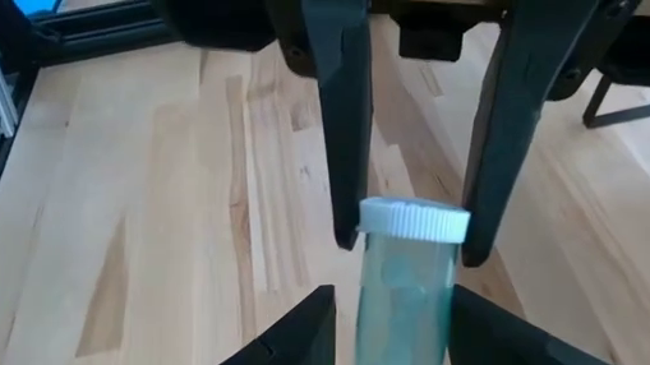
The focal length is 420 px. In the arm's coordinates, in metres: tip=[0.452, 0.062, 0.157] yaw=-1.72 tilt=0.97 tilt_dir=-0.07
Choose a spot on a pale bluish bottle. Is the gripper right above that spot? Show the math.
Pale bluish bottle: pixel (402, 318)
Going straight down, the gripper lands at: (397, 299)
Offset right in the picture: about 0.001 m
Offset up in the picture: about -0.010 m
Picture right, in the arm's axes = (cos(yaw), sin(yaw)) = (cos(-1.72), sin(-1.72)) = (-0.149, -0.989)
Picture up, in the arm's axes = (-sin(yaw), cos(yaw)) = (0.989, -0.149)
Move = offset right * picture right + offset up * picture up = 0.001 * (-0.149, -0.989) + (-0.010) * (0.989, -0.149) = (-0.010, 0.001) m
Target = tip + move = (0.452, 0.062) + (-0.010, 0.001) = (0.442, 0.063) m
Length of the move = sqrt((-0.010)^2 + 0.001^2) = 0.010 m
Lined up (within 0.02 m)? 0.010 < 0.02, so yes
